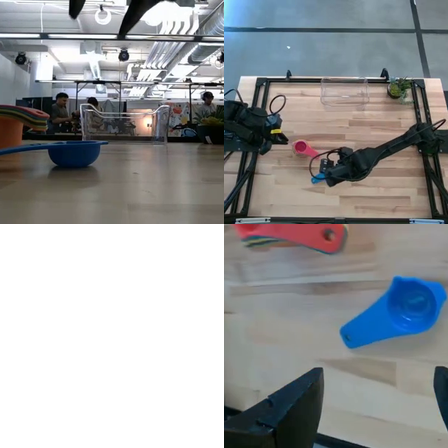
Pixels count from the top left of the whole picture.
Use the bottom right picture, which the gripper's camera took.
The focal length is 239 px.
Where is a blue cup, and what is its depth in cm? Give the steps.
Location: (398, 313)
Endpoints: (355, 316), (446, 295)
Size in the image = √((446 - 355)² + (316 - 295)²) = 93 px
True size ≈ 10.0 cm
Distance from the camera = focal length × true size / size in the image = 239 × 10.0 / 93 = 25.7 cm
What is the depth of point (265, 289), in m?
0.338
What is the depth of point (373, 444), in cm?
32.8
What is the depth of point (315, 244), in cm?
21.7
